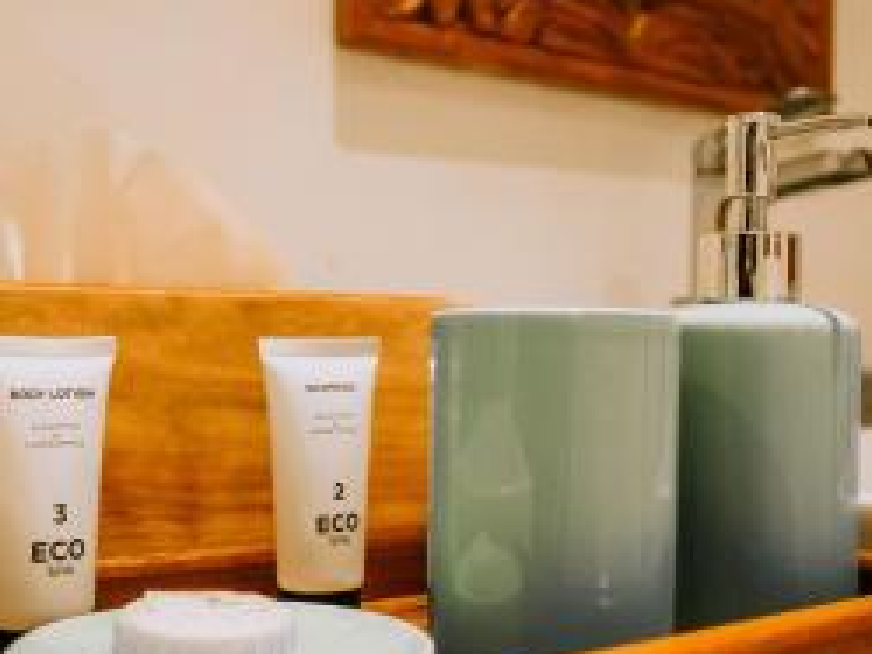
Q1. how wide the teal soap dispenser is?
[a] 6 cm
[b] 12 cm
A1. [a]

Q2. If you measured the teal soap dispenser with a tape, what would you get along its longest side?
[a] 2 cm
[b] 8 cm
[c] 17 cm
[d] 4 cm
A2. [c]

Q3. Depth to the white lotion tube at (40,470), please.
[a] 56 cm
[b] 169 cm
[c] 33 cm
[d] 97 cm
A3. [a]

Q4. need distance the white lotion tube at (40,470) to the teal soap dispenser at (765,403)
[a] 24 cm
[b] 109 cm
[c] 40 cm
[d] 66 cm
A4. [a]

